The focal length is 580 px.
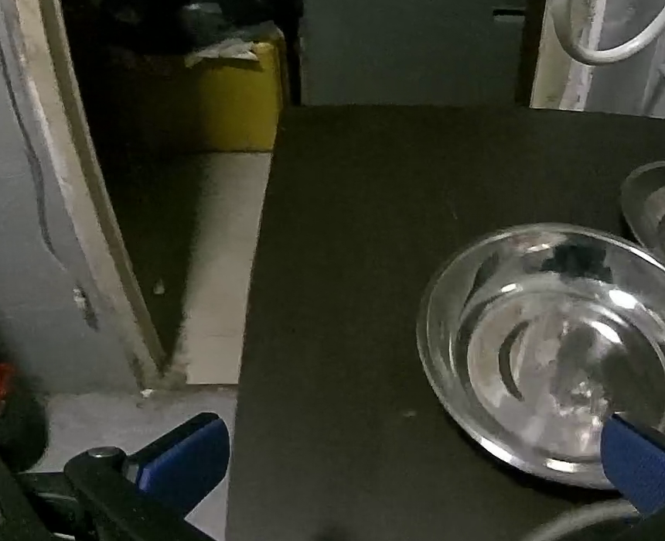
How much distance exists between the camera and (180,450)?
11.6cm

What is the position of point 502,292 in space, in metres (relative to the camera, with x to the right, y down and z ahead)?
(0.091, 0.012, 0.301)

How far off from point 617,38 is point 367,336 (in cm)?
59.9

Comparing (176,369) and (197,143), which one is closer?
(176,369)

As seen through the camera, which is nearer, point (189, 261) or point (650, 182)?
point (650, 182)

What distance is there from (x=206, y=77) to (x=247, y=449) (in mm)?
1486

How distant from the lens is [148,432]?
1101 mm

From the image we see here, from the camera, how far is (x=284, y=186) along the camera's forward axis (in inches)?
15.96

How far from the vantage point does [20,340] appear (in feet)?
3.432

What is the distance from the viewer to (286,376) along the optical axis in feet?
0.945

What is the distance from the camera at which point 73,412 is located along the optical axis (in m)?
1.138

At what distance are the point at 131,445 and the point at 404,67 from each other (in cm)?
92.5

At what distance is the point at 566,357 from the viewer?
0.929 ft

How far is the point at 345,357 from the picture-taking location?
295mm

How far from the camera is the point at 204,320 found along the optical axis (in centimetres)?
130.5

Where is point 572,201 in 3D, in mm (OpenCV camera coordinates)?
(168, -49, 380)

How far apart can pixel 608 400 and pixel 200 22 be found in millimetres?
1486

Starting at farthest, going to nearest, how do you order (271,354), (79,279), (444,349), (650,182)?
(79,279) > (650,182) > (271,354) > (444,349)

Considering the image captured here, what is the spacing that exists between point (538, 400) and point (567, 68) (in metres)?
0.606

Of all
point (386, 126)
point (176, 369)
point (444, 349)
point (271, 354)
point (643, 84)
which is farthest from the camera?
point (176, 369)

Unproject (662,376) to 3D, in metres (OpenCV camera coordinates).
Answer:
(0.175, 0.057, 0.270)

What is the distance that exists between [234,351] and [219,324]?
0.092m

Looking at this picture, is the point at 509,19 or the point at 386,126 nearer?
the point at 386,126
